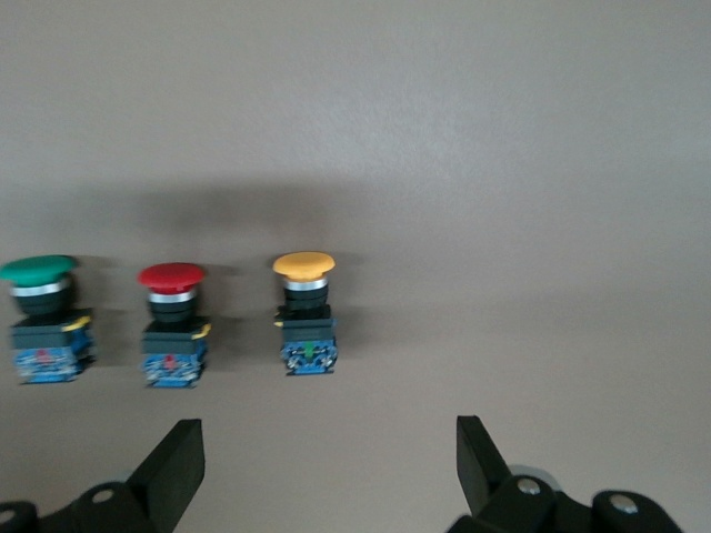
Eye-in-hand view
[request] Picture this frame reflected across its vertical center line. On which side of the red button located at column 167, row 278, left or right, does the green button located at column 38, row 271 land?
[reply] right
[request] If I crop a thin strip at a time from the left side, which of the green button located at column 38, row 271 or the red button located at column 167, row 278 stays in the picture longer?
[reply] the red button
